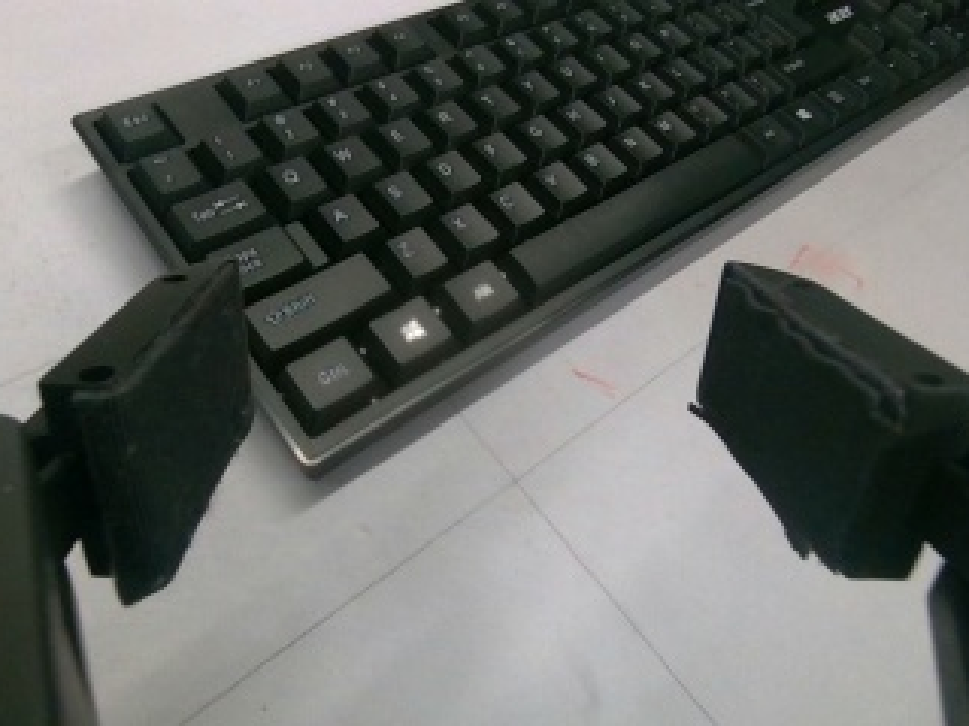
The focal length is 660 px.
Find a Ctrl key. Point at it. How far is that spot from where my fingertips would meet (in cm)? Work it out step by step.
Where the fingertips would meet: at (462, 334), depth ~ 10.8 cm
Ctrl key: at (328, 382), depth ~ 15.5 cm
Ahead = object depth - fingertip depth = 15.5 - 10.8 = 4.7 cm
Right of the fingertips ~ -2.9 cm
Down from the fingertips ~ 0.9 cm
Straight-line distance = sqrt(ahead**2 + right**2 + down**2) = sqrt(4.7**2 + (-2.9)**2 + 0.9**2) = 5.6 cm
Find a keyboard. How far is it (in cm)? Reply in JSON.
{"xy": [440, 170], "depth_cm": 19.6}
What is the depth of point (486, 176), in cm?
20.3
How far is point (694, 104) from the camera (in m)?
0.237
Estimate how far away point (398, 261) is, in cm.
17.7
